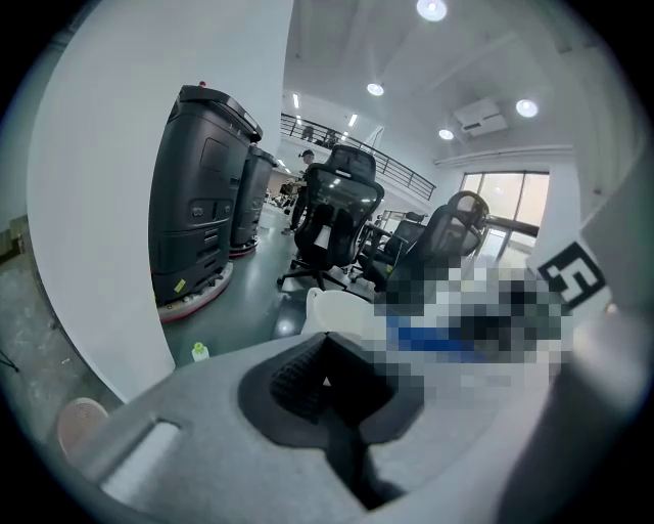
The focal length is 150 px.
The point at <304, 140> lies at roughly 4.52 m from the camera.
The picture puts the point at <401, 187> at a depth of 5.05 m.
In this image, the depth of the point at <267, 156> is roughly 1.18 m.
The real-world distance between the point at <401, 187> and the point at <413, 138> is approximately 1.99 m.
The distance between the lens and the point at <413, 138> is 4.37 m.
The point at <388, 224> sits 5.39 m from the camera.
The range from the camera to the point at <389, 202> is 5.37 m.
